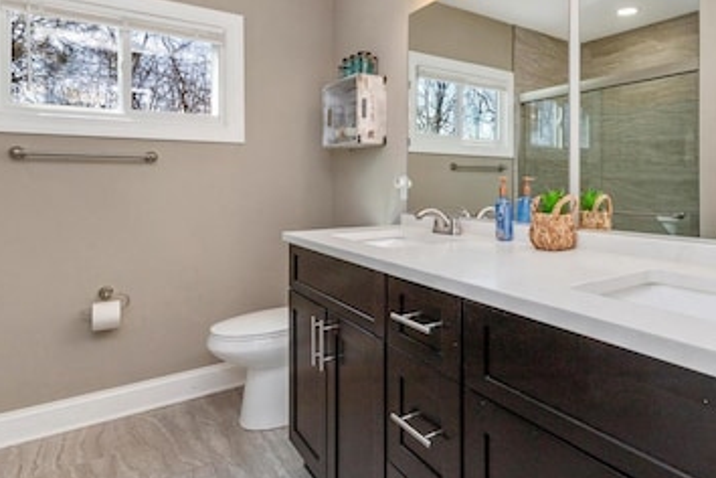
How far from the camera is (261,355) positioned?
7.50 ft

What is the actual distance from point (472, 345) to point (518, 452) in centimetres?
20

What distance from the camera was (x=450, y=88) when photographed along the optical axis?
6.57 ft

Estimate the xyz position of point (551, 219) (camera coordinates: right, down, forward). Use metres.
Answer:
(0.59, -0.06, 1.40)

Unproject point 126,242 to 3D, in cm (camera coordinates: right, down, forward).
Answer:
(-106, -1, 259)

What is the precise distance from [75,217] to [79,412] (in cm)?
87

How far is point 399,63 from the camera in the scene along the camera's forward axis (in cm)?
230

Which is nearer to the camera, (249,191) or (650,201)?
(650,201)

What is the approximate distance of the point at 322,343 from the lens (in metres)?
1.68

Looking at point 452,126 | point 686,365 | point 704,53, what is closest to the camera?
point 686,365

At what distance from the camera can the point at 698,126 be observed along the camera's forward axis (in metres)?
1.10

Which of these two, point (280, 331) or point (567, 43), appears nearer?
point (567, 43)

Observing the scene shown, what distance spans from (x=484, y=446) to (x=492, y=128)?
3.95 ft

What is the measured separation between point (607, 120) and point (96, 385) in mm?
2497

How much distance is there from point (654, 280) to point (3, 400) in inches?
102

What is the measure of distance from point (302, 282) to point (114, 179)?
1233mm

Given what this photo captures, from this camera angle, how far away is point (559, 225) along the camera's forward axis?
139cm

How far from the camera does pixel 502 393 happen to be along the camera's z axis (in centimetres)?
91

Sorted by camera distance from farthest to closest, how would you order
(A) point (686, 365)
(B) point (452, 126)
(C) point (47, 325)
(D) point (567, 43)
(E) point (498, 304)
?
(C) point (47, 325)
(B) point (452, 126)
(D) point (567, 43)
(E) point (498, 304)
(A) point (686, 365)

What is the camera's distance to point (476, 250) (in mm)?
1490

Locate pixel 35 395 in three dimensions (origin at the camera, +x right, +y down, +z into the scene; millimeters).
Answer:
(-1341, 646, 2501)

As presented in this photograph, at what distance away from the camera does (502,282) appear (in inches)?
37.3

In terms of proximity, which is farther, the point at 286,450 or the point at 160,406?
the point at 160,406
